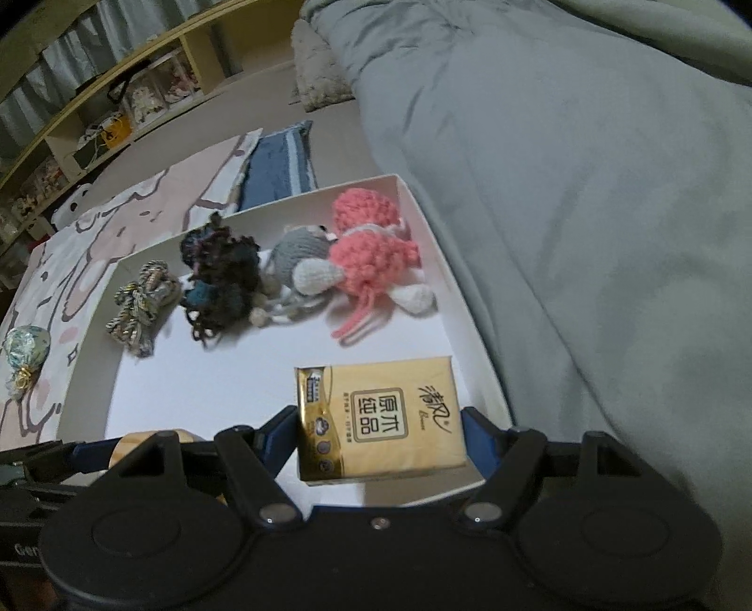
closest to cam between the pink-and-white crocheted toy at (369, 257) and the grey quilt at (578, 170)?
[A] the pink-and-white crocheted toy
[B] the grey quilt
[B]
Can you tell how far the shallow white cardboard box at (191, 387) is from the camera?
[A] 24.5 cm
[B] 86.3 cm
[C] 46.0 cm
[A]
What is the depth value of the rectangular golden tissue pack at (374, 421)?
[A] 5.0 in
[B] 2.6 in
[A]
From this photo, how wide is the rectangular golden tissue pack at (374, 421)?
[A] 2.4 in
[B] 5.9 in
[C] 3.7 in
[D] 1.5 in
[A]
